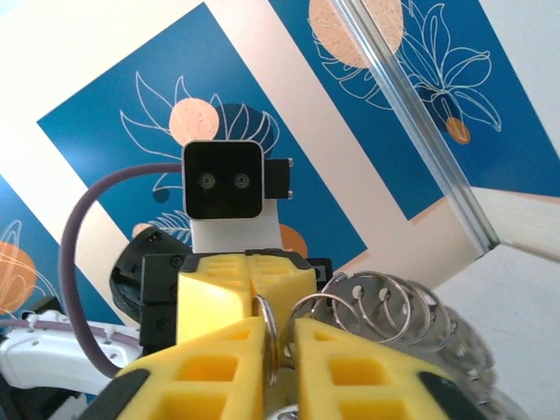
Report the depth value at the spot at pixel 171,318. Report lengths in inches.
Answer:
6.4 in
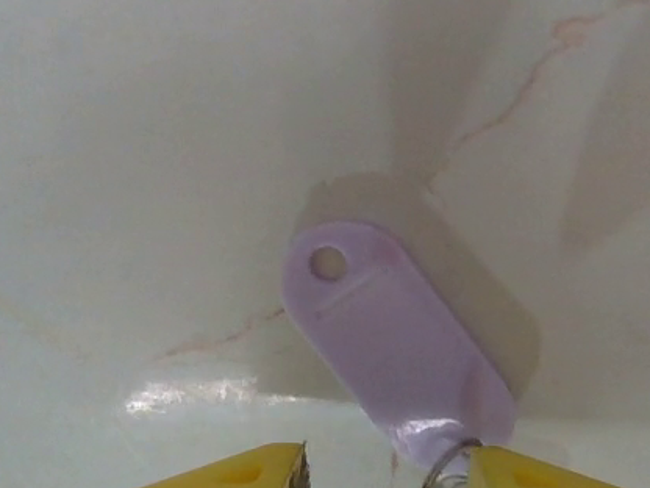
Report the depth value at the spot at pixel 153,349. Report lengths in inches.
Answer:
4.3 in
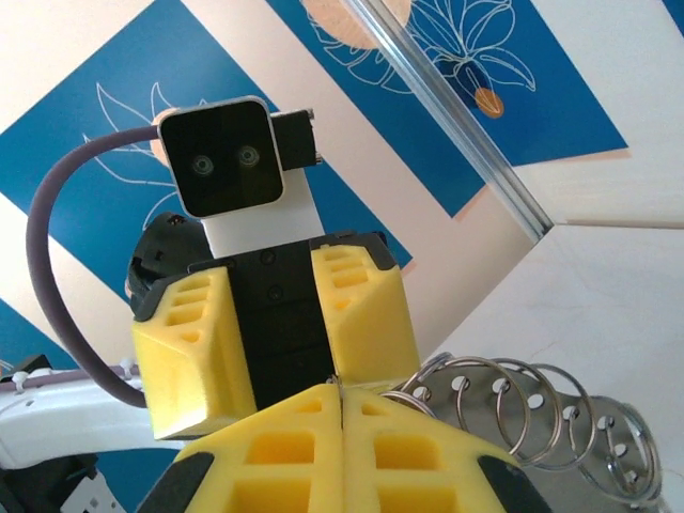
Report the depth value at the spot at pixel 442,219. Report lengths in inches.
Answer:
31.7 in
